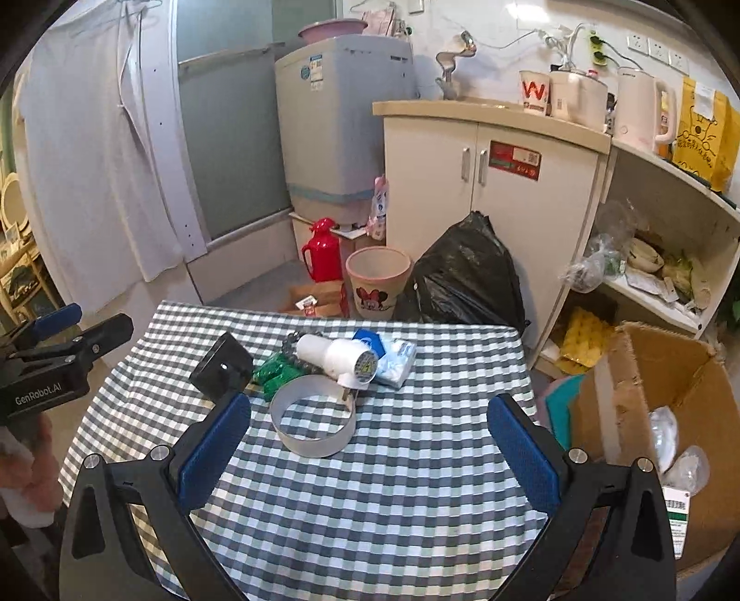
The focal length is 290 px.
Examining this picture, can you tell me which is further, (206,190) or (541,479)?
(206,190)

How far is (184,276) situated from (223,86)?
34.52 inches

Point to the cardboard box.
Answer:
[657,398]

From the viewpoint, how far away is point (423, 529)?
182 millimetres

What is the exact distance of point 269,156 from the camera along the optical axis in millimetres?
1149

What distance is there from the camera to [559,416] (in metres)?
0.297

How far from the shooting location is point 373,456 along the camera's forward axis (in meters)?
0.240

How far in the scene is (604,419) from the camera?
19.2cm

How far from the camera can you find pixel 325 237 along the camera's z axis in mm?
1040

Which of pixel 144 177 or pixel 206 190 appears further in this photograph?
pixel 206 190

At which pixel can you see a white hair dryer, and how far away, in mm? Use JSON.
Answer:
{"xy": [336, 356], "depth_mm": 272}

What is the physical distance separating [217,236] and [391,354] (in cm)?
121.4

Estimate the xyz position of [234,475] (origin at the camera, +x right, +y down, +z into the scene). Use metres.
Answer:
(-0.130, 0.159, 0.220)

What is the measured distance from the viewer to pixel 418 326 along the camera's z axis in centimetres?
36.7

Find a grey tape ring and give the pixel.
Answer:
(312, 423)

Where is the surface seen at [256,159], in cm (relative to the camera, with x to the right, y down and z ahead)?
(-52.2, -69.8, 111.4)

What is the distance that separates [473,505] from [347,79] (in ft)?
3.655

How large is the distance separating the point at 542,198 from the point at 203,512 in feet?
2.849

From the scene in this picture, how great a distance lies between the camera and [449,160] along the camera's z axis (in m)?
0.736

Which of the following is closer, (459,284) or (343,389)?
(343,389)
